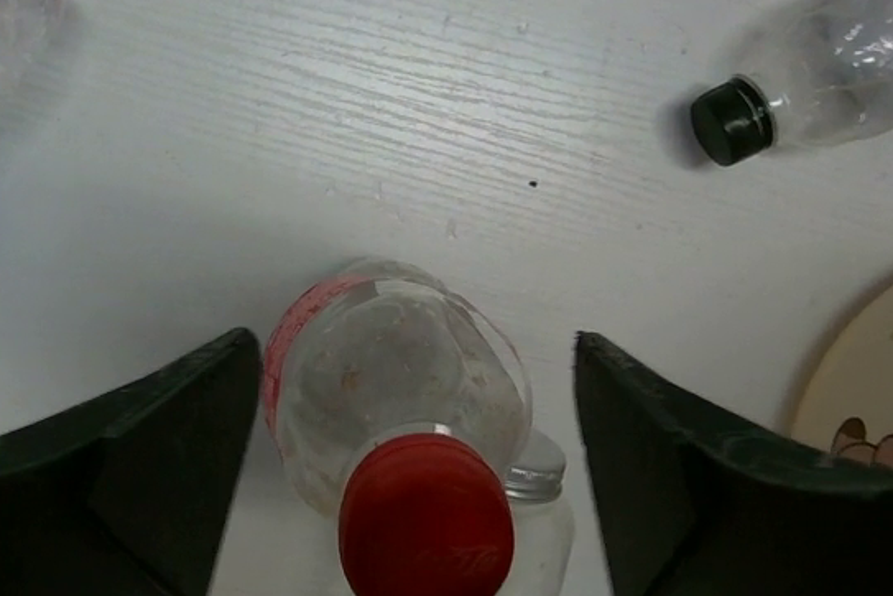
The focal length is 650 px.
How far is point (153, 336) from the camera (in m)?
0.248
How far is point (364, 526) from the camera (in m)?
0.104
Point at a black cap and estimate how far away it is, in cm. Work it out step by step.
Pixel: (732, 119)
Edge pixels: (715, 87), (749, 155)
Size in the image = sqrt((749 - 715)^2 + (155 - 87)^2) = 76 px
True size: about 2.9 cm
Distance from the camera = focal length * true size / size in the image = 650 * 2.9 / 76 = 24.8 cm
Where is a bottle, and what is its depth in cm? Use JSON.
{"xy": [882, 48], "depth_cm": 22.0}
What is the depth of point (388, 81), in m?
0.247
